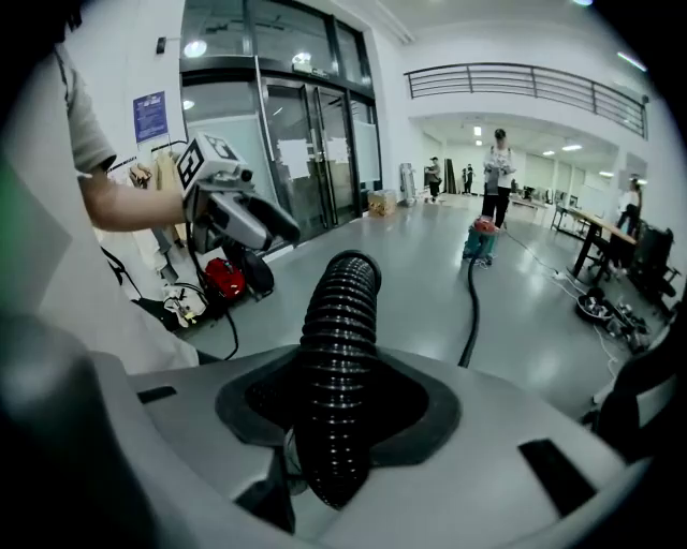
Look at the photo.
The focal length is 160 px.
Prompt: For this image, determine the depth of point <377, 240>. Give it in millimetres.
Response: 2348 millimetres

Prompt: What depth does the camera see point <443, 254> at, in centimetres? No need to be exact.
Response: 177 centimetres

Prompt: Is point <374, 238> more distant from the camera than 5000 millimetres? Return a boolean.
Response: false

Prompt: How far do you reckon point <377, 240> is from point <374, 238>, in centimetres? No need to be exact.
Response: 10 centimetres

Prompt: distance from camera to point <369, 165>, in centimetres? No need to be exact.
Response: 331 centimetres

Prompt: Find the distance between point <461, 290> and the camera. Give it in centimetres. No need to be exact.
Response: 124 centimetres

